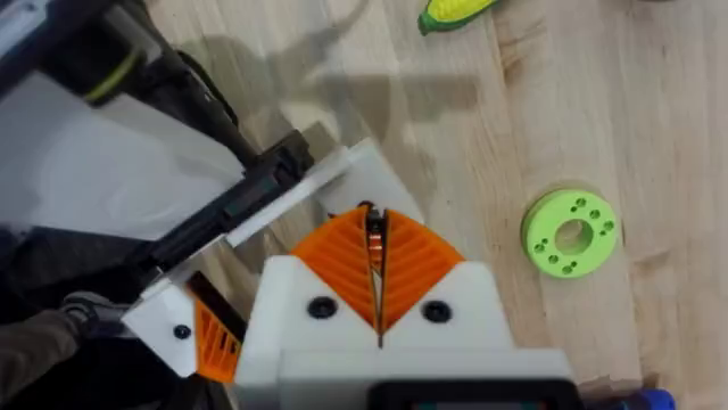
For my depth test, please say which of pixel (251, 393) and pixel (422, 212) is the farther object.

pixel (422, 212)

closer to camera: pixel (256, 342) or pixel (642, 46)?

pixel (256, 342)

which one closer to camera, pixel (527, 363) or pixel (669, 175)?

pixel (527, 363)

